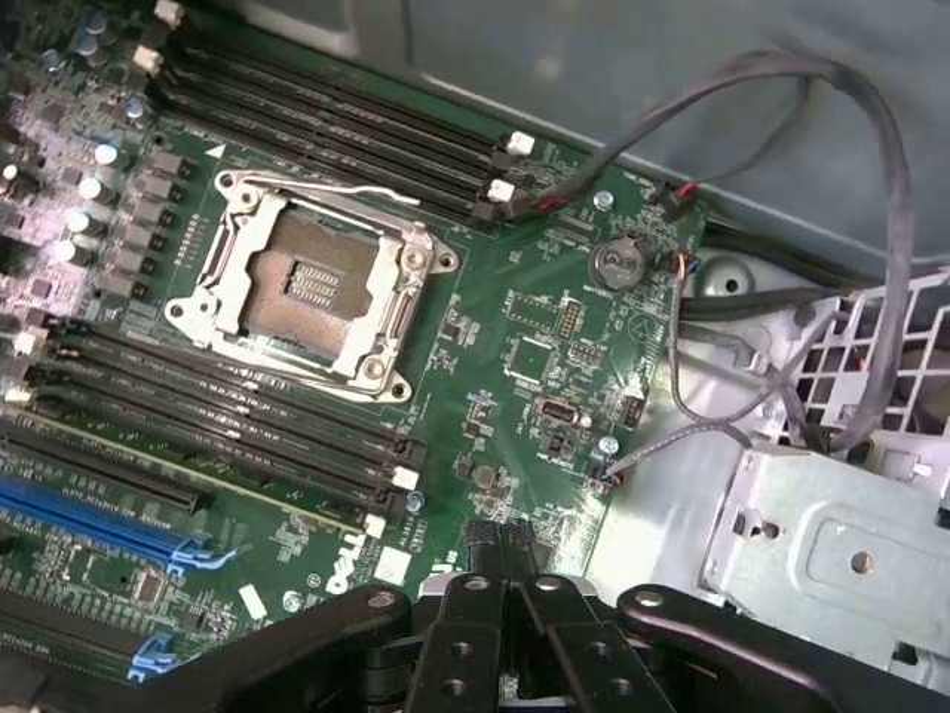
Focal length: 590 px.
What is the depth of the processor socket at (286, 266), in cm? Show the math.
Actual size ≈ 8.3 cm
Edges: (214, 240), (413, 312)
Size in the image = √((413 − 214)² + (312 − 240)²) = 212 px
Distance from the camera = focal length × actual size ÷ size in the image = 590 × 8.3 ÷ 212 = 23.1 cm
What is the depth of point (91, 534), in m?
0.219
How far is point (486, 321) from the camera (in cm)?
23.9
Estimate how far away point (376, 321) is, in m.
0.231
